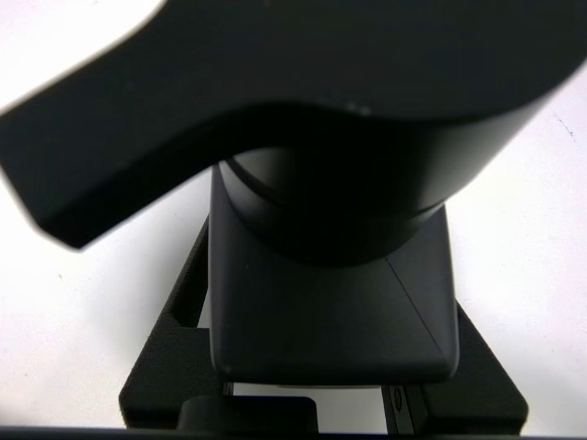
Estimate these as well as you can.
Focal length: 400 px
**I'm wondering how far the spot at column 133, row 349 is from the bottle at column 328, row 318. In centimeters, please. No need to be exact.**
approx. 11 cm

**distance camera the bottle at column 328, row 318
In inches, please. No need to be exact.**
approx. 3 in

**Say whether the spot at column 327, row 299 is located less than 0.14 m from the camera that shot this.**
yes

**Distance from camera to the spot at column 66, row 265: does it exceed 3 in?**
yes

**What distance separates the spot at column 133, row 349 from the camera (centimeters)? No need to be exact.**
approx. 15 cm

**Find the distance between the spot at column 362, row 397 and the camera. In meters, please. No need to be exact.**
approx. 0.16 m

